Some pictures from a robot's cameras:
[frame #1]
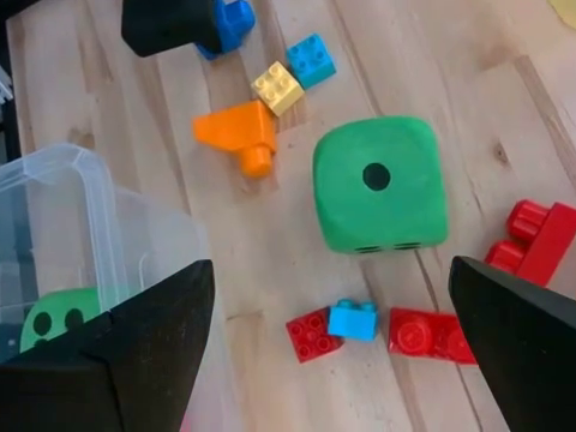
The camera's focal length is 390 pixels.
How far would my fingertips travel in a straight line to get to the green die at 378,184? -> 13.5 cm.
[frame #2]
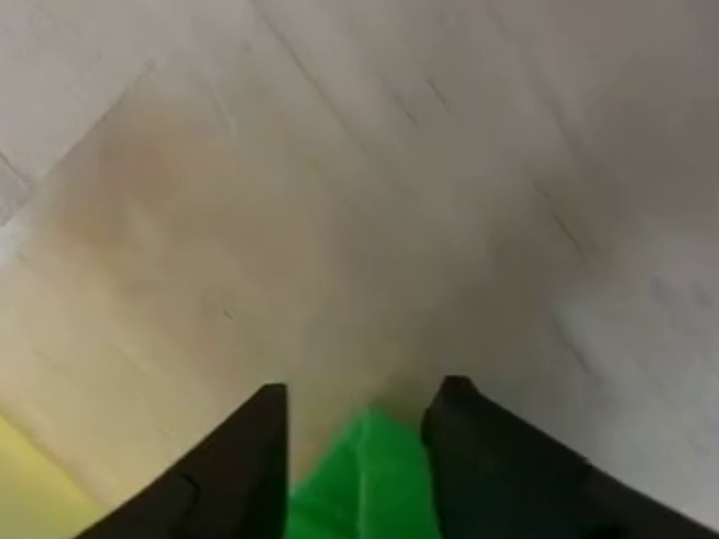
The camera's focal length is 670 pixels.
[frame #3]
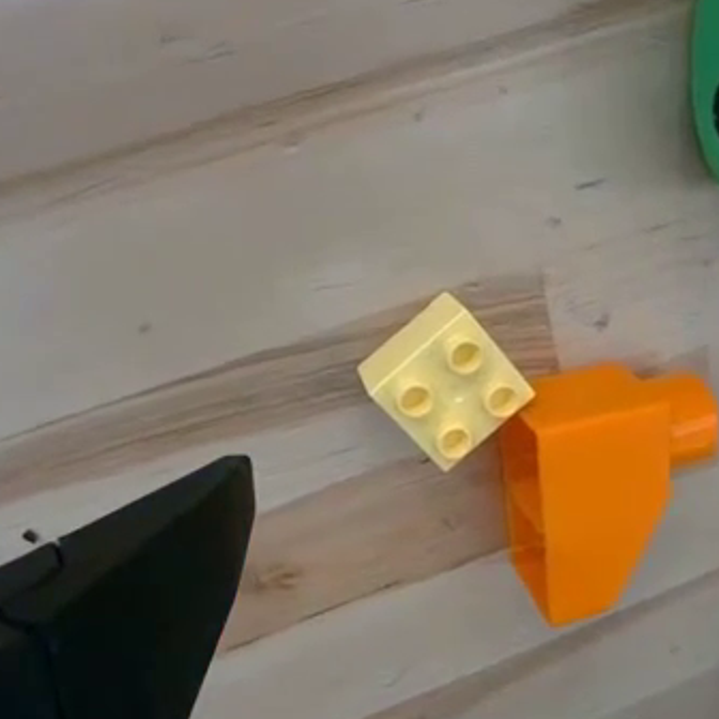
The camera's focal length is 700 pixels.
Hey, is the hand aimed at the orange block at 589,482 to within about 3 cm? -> Nope.
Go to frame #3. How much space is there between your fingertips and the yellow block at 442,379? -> 6.2 cm.
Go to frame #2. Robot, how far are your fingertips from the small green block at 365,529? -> 2.3 cm.
